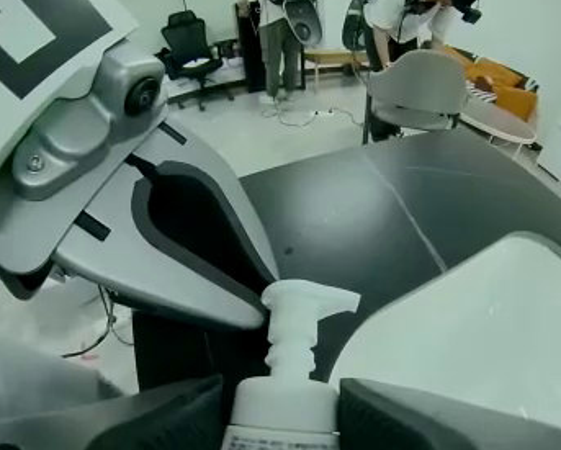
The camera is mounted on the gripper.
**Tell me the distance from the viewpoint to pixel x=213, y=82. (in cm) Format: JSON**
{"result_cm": 282.0}

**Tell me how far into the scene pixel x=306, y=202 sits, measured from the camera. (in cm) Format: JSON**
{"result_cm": 22.5}

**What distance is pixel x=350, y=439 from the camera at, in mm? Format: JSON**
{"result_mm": 78}

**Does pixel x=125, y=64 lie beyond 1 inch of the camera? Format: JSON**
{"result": true}

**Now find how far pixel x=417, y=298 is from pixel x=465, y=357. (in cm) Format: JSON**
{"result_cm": 6.1}

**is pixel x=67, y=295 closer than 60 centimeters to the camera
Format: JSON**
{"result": false}

